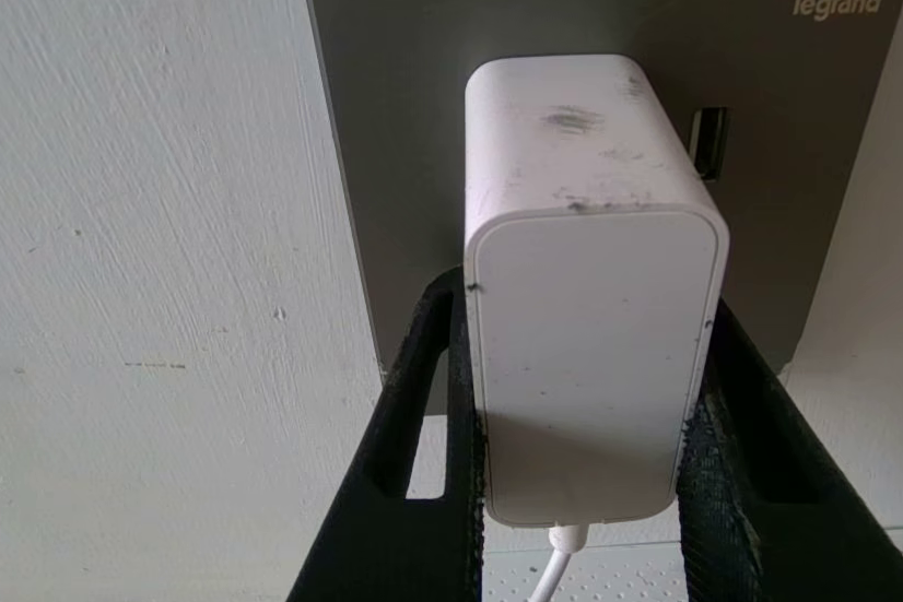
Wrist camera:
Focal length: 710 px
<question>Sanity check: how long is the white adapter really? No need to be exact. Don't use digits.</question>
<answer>Seventy-three millimetres</answer>
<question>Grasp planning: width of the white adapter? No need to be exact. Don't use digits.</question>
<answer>Thirty-one millimetres</answer>
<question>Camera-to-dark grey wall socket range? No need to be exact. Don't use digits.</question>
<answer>One hundred ten millimetres</answer>
